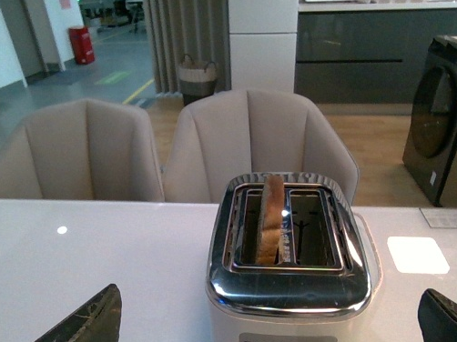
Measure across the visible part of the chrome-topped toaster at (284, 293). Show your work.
Actual size: about 14.2 cm
Opposite edges: (207, 293), (370, 293)
Apparent size = 370 - 207 = 163 px
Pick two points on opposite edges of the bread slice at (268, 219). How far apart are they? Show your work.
Actual size: about 2.4 cm
Opposite edges: (258, 218), (281, 221)
Apparent size = sqrt((281 - 258)^2 + (221 - 218)^2) = 23 px
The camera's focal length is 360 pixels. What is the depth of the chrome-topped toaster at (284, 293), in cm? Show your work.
Distance = focal length * actual size / apparent size = 360 * 14.2 / 163 = 31.4 cm
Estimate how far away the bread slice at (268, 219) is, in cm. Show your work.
Distance = focal length * actual size / apparent size = 360 * 2.4 / 23 = 37.6 cm
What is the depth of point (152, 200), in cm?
84.1
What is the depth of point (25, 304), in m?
0.565
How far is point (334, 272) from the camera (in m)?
0.327
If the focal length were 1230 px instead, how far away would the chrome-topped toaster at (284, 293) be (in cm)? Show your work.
Distance = focal length * actual size / apparent size = 1230 * 14.2 / 163 = 107.2 cm
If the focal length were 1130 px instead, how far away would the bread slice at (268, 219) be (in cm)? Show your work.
Distance = focal length * actual size / apparent size = 1130 * 2.4 / 23 = 117.9 cm
